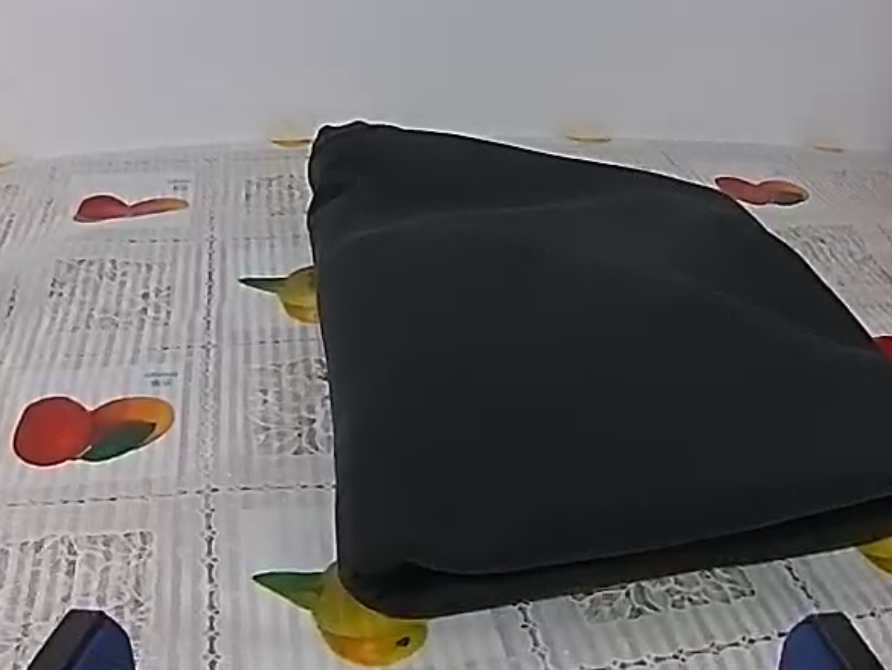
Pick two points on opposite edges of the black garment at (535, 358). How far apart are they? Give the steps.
Real size ≈ 26.0 cm
Endpoints: (328, 376), (864, 331)
Apparent size = √((864 - 328)² + (376 - 331)²) = 538 px
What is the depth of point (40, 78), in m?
0.666
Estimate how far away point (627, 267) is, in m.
0.457
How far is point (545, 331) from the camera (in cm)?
42.2
